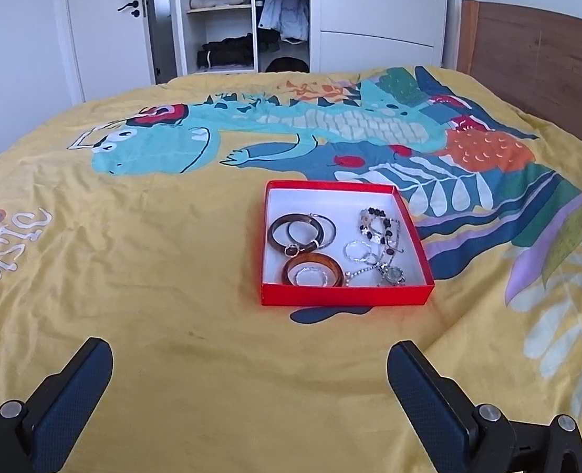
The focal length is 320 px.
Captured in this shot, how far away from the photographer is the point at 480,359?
297mm

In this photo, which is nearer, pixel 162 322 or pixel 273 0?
pixel 162 322

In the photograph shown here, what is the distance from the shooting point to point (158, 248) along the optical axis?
1.413ft

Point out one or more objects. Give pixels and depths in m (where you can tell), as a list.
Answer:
- beaded necklace [381, 226]
- white door [106, 6]: 1.457 m
- wooden headboard [558, 63]
- shallow red box [348, 296]: 0.354 m
- watch [393, 276]: 0.389 m
- yellow bedspread [148, 258]: 0.415 m

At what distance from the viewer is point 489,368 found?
288 mm

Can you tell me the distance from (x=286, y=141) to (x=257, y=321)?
0.469 m

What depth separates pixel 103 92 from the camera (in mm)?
1923

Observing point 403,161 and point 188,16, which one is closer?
point 403,161

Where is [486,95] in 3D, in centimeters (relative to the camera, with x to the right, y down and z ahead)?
(64.0, -44.9, 83.0)

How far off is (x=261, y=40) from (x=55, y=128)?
1150mm

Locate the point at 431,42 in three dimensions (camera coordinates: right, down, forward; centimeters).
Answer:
(80.0, -105.2, 142.3)

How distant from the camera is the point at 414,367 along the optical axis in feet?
0.290

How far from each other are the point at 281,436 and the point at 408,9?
6.067 ft

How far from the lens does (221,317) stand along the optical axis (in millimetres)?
345

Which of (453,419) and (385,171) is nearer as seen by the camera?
(453,419)

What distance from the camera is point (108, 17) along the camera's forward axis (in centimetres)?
151.2

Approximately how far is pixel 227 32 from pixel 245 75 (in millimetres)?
832

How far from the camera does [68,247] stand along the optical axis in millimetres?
423
